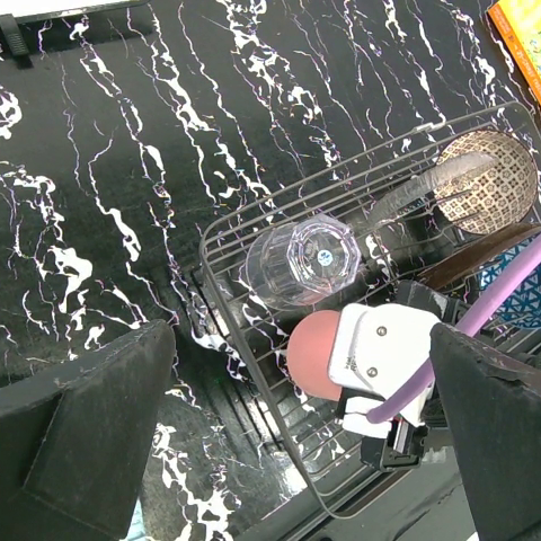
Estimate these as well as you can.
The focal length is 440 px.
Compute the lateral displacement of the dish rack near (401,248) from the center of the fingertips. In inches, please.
4.4 right
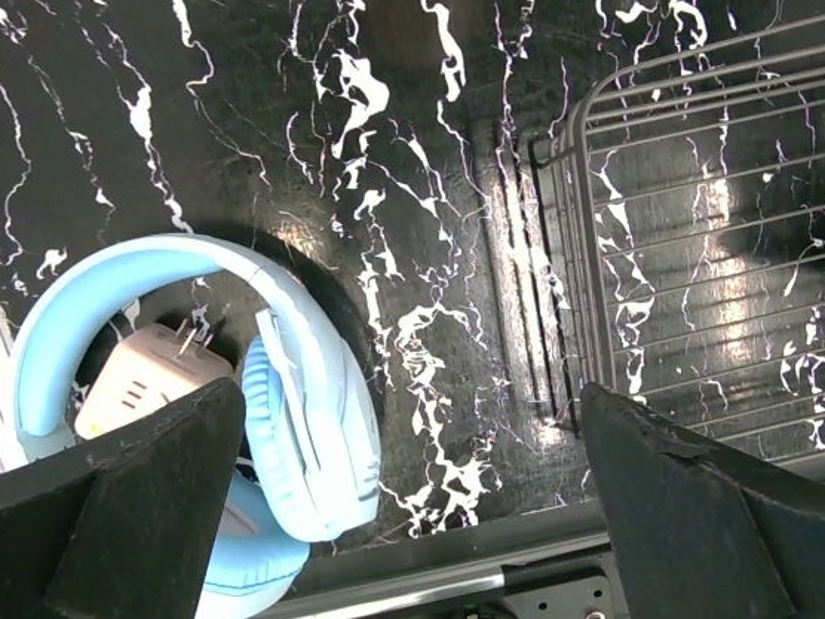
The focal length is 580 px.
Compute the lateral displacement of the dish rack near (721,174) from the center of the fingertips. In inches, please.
7.3 right
